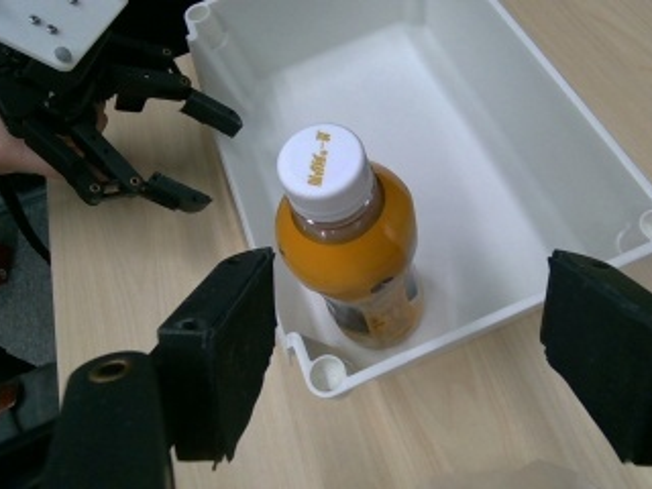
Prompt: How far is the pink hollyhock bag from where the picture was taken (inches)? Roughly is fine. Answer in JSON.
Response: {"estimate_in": null}

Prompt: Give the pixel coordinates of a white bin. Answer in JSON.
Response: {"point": [587, 153]}

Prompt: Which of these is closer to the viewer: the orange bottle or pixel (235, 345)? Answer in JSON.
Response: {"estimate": "pixel (235, 345)"}

